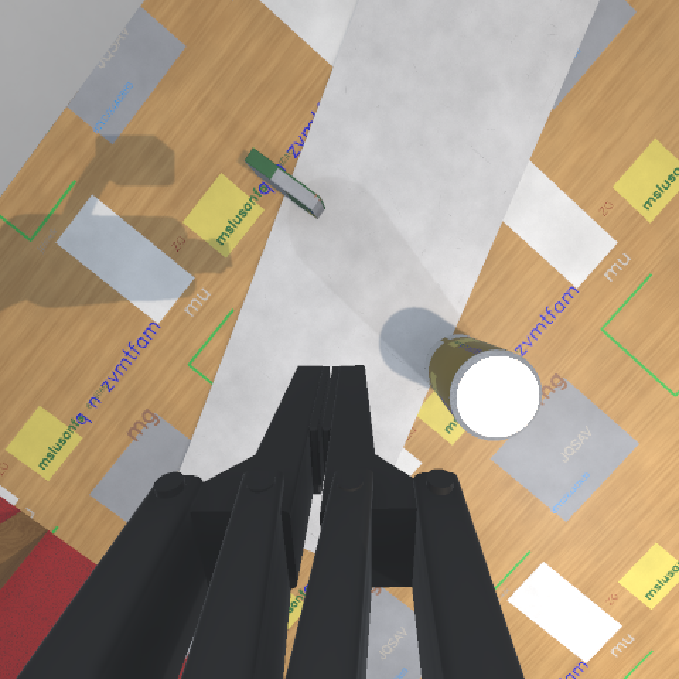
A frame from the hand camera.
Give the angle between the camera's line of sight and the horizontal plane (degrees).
83 deg

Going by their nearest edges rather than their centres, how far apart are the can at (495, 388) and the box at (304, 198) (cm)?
16.7 cm

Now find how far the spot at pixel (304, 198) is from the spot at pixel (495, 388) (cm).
22.0 cm

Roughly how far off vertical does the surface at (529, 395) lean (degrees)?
90 deg

